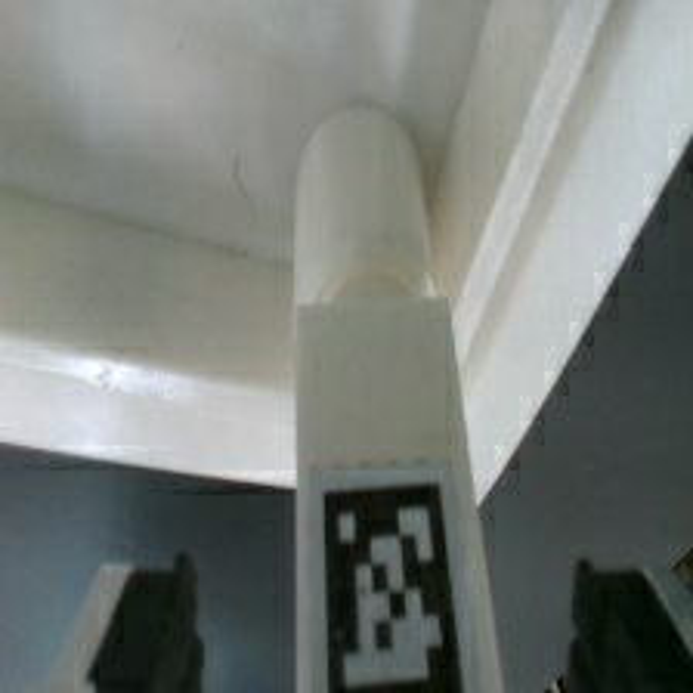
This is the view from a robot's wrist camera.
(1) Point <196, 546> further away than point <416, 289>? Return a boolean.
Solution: true
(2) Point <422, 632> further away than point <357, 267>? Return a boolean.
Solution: false
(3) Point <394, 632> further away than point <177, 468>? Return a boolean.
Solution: false
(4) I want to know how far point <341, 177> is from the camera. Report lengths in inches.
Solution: about 4.2 inches
